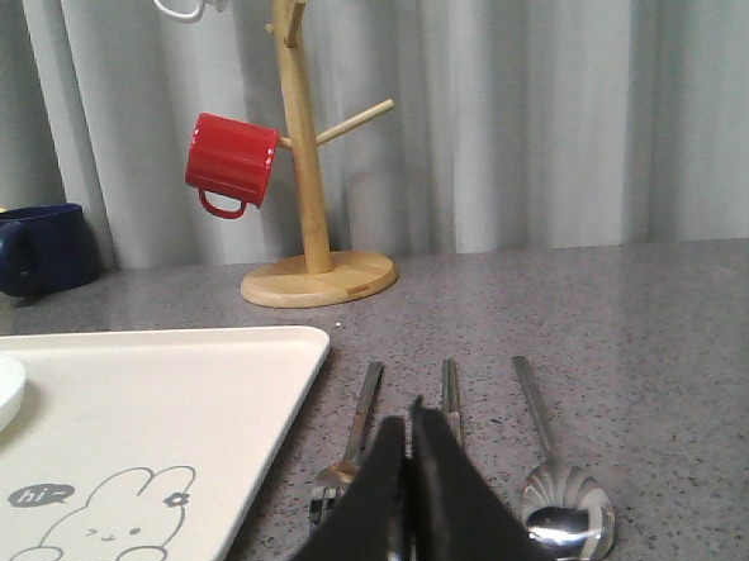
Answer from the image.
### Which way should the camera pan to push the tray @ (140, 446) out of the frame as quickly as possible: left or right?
Right

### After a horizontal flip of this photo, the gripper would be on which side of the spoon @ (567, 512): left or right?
Right

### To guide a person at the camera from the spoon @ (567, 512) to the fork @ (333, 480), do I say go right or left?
Left

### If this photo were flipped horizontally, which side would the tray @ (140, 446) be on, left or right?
Right

